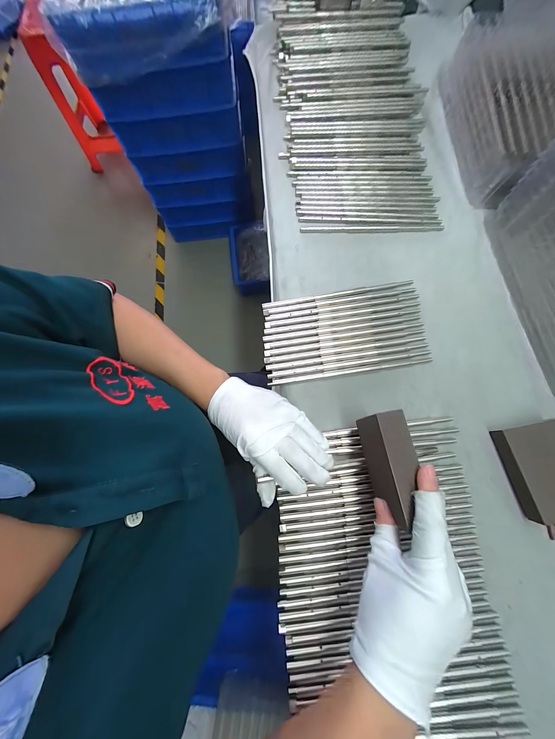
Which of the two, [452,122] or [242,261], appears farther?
[242,261]

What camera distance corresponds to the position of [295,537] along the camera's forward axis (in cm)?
28.5

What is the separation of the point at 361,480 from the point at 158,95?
3.694 ft

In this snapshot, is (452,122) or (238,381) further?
(452,122)

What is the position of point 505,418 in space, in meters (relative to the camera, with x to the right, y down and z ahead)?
(0.276, 0.059, 0.318)

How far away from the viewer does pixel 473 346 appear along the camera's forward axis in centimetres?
34.7

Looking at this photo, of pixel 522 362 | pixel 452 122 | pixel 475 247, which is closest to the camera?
pixel 522 362

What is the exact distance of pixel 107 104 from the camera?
0.771m

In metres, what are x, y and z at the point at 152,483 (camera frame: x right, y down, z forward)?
(-0.085, 0.077, 0.178)

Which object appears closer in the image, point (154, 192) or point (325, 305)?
point (325, 305)

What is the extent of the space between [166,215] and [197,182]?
0.780 feet

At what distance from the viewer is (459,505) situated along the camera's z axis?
0.292 meters

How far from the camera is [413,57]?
18.17 inches

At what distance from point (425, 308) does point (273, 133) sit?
40.6 cm

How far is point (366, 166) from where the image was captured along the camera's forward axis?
1.356 feet

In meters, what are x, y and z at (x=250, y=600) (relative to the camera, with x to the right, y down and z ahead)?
(-0.079, 0.688, 0.780)

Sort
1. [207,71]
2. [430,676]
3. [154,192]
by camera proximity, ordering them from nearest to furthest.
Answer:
[430,676]
[207,71]
[154,192]

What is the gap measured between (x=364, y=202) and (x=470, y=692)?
1.913ft

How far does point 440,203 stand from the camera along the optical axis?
0.401 m

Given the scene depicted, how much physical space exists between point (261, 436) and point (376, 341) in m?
0.199

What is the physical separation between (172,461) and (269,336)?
20.0 cm

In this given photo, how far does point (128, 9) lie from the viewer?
61.3 cm

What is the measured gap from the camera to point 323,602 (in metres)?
0.268
